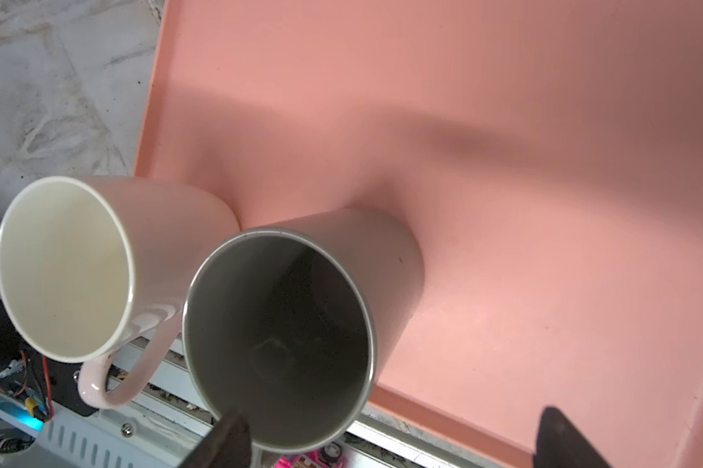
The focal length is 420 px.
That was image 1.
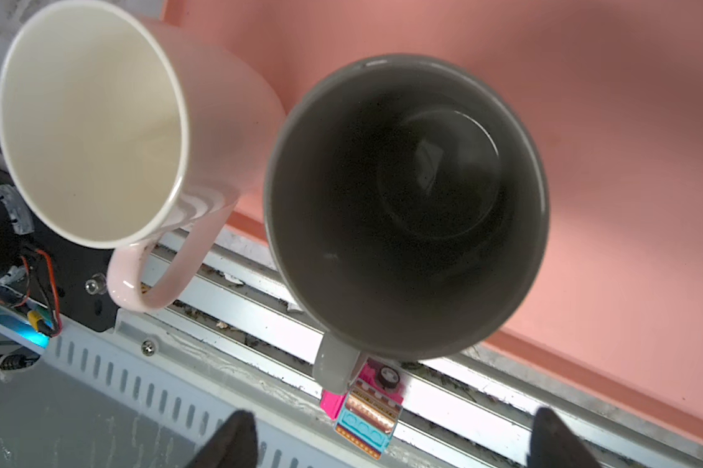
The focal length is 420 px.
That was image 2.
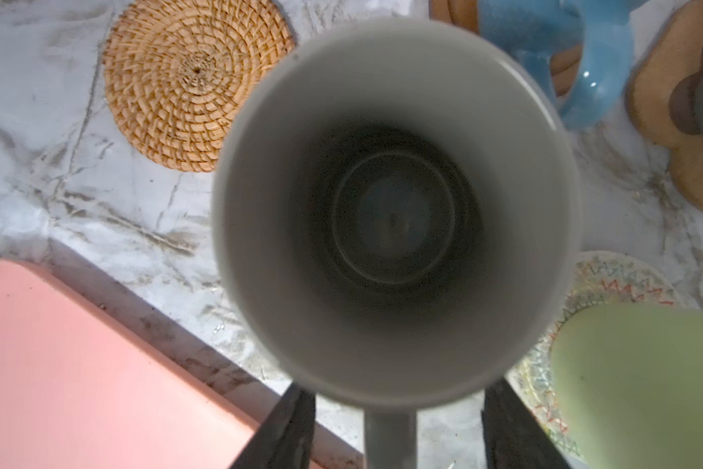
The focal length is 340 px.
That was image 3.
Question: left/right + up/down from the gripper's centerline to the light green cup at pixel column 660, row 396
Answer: 81 mm to the right, 11 mm down.

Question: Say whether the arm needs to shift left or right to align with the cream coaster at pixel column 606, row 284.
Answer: Right.

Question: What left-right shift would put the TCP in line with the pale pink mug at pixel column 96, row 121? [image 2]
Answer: 127 mm to the left.

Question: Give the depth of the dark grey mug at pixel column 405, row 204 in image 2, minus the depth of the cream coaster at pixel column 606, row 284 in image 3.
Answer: 39 mm.

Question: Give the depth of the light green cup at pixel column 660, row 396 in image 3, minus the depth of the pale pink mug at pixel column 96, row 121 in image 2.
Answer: -78 mm.

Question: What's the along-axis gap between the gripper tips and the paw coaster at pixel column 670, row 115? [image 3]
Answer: Approximately 131 mm.

